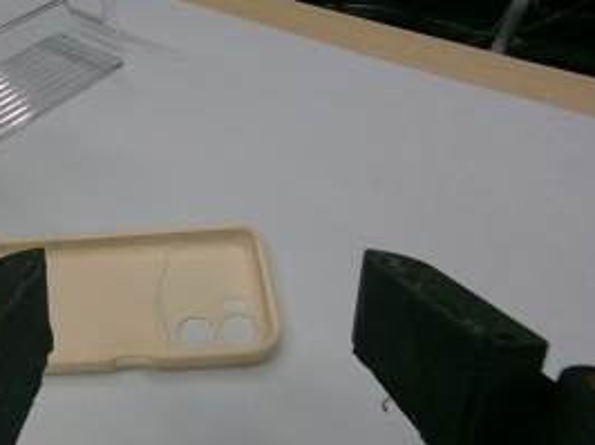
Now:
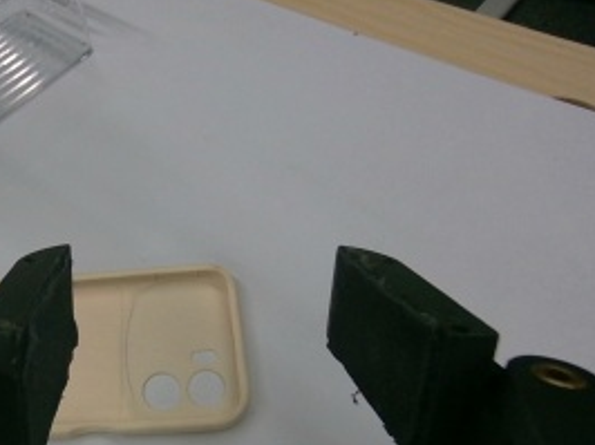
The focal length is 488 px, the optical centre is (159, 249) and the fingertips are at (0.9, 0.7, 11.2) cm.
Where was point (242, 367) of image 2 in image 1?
[272, 310]
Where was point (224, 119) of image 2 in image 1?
[247, 118]
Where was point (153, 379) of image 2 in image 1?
[186, 322]
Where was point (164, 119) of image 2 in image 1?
[191, 117]
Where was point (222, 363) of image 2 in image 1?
[253, 309]
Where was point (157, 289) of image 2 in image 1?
[188, 248]
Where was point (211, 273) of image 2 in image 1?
[240, 233]
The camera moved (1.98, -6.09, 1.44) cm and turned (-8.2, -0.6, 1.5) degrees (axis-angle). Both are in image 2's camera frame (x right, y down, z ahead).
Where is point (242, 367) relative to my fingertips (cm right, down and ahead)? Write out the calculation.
In image 1: (272, 310)
Lens distortion: small
Without the rotation = (272, 310) rotated by (8.2, 0.6, -1.5) degrees = (277, 237)
Parallax in y = 237 − 367 = -130 px
Pixels from centre = 237 − 249 = -12 px
Depth = (focal length × move down − pixels from centre × move ahead) / parallax = (488 × (-6.09) − (-12) × 1.44) / (-130) = (-2971.92 − (-17.28)) / (-130) = -2954.64 / (-130) = 22.7 cm
Right of the camera = (x − centre x) × depth / focal length = (242 − 159) × 22.7 / 488 = 3.9 cm
Down from the camera = (y − centre y) × depth / focal length = (367 − 249) × 22.7 / 488 = 5.5 cm
From the fingertips = (right, down, depth) − fingertips = (3.9, 5.5, 22.7) − (0.9, 0.7, 11.2) = (3.0, 4.8, 11.5) cm
Would closing now pinch that exact spot? no
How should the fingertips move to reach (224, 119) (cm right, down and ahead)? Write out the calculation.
In image 1: (247, 118)
Lens distortion: small
Without the rotation = (247, 118) rotated by (8.2, 0.6, -1.5) degrees = (252, 37)
Parallax in y = 37 − 119 = -82 px
Pixels from centre = 37 − 249 = -212 px
Depth = (focal length × move down − pixels from centre × move ahead) / parallax = (488 × (-6.09) − (-212) × 1.44) / (-82) = (-2971.92 − (-305.28)) / (-82) = -2666.64 / (-82) = 32.5 cm
Right of the camera = (x − centre x) × depth / focal length = (224 − 159) × 32.5 / 488 = 4.3 cm
Down from the camera = (y − centre y) × depth / focal length = (119 − 249) × 32.5 / 488 = -8.7 cm
From the fingertips = (right, down, depth) − fingertips = (4.3, -8.7, 32.5) − (0.9, 0.7, 11.2) = (3.4, -9.4, 21.3) cm
Would closing now pinch that exact spot? no
